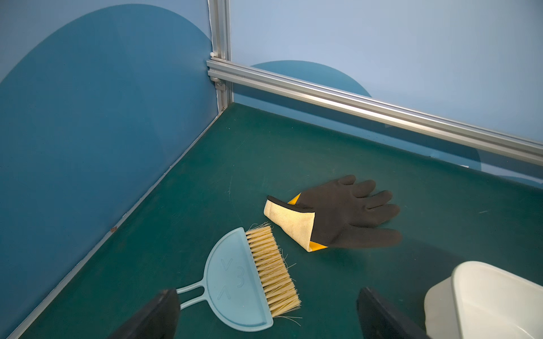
For the log: distance between the dark glove at pixel (344, 213) and the pale blue hand brush at pixel (234, 281)? 17.5 cm
In terms of distance to the camera, which is greater: the surface at (280, 123) or the dark glove at pixel (344, 213)? The surface at (280, 123)
Is distance camera to the pale blue hand brush at pixel (234, 281) smaller than 45 cm? Yes
Tell me the distance from the viewpoint to the surface at (93, 125). 23.3 cm
Of the surface at (397, 153) and the surface at (276, 254), which one is farther from the camera? The surface at (397, 153)
Assess if the surface at (262, 298) is at a larger distance from the camera than the surface at (278, 233). No
Estimate depth: the surface at (438, 296). 20.6 cm
